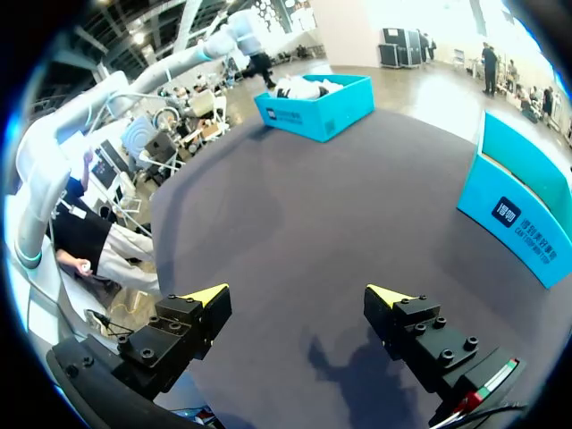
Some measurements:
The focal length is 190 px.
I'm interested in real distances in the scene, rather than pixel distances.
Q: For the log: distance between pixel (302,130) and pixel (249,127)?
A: approximately 14.2 inches
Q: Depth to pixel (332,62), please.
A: approximately 165.7 inches
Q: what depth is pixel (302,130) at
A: approximately 22.4 inches
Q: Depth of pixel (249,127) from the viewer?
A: approximately 31.2 inches
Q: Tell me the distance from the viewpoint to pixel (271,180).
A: approximately 19.7 inches
